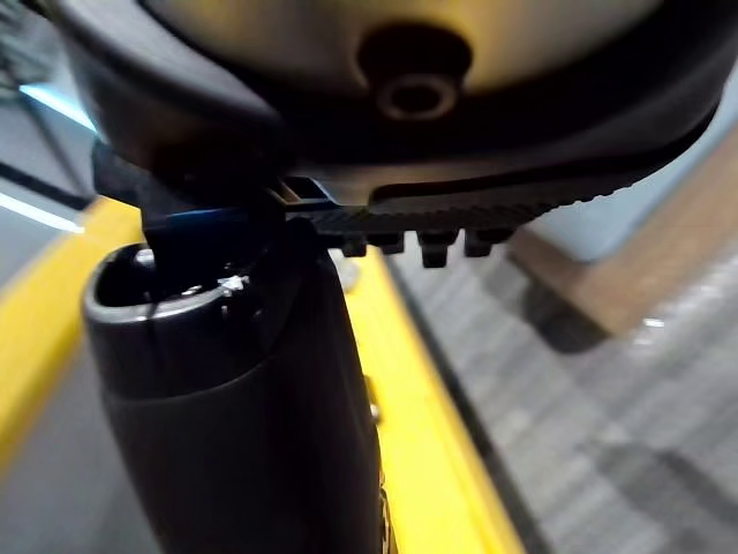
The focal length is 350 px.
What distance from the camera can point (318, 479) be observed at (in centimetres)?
6.5

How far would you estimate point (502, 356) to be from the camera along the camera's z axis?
674 millimetres

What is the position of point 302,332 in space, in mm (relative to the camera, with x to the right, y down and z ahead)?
(-13, 9, 61)

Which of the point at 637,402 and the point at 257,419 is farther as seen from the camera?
the point at 637,402

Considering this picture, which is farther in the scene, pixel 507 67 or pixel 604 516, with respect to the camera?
pixel 604 516

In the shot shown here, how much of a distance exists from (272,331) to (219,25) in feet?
0.142

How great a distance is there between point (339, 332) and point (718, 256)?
0.672 m

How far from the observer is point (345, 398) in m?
0.072

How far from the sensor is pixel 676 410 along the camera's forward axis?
0.480 m

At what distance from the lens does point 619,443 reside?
50.8 cm

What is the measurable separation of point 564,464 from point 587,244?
367 mm

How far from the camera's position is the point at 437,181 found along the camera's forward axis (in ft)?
0.206

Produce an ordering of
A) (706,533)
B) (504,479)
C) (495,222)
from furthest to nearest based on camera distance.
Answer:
(504,479) → (706,533) → (495,222)

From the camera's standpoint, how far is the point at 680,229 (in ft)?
1.791

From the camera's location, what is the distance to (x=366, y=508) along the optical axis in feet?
0.260

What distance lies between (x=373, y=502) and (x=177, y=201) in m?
0.077

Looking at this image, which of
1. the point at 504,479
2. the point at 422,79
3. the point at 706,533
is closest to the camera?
the point at 422,79

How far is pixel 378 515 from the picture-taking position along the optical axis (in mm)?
87

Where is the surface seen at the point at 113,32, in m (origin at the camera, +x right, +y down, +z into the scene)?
(-0.036, -0.034, 0.046)

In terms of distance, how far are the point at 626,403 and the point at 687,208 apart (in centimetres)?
32.2

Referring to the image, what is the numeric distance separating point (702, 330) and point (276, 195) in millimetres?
651

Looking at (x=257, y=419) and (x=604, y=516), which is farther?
(x=604, y=516)

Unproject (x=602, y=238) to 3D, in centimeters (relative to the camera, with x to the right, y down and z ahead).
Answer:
(39.5, -7.6, 61.0)
